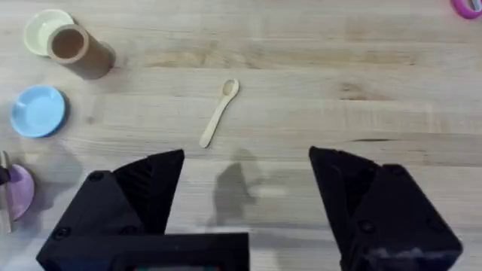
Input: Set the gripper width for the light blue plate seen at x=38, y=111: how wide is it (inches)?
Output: 3.3
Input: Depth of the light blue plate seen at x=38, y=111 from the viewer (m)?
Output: 0.406
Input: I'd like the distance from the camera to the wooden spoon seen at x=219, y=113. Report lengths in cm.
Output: 39.4
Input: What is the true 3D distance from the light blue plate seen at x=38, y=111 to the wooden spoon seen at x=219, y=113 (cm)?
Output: 26.9
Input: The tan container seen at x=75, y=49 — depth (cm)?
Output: 38.9
